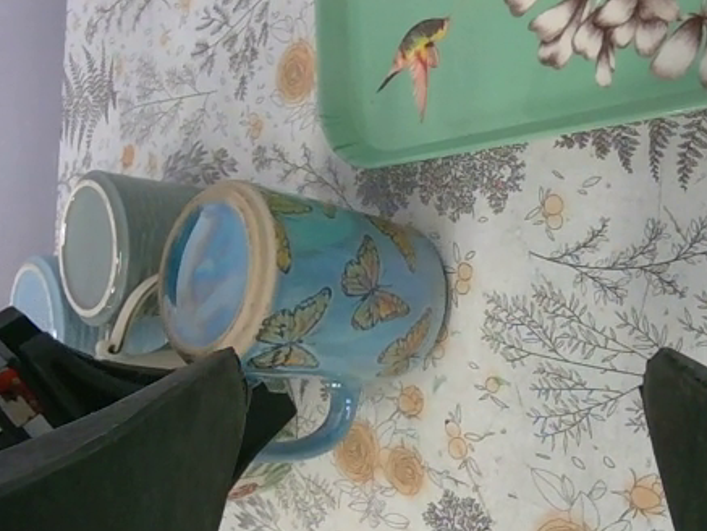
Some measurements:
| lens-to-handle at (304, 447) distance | 36 centimeters |
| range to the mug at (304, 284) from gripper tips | 16 centimeters |
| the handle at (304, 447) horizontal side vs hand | left |
